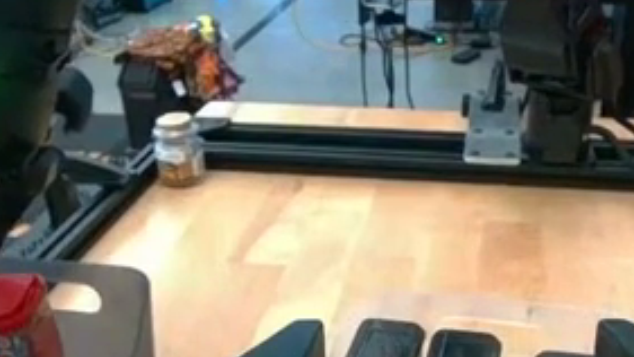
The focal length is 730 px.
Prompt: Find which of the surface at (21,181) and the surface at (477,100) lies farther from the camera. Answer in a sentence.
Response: The surface at (477,100) sits farther back.

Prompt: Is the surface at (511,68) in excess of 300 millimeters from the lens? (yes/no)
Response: yes

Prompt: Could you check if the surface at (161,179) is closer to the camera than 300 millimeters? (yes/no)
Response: no

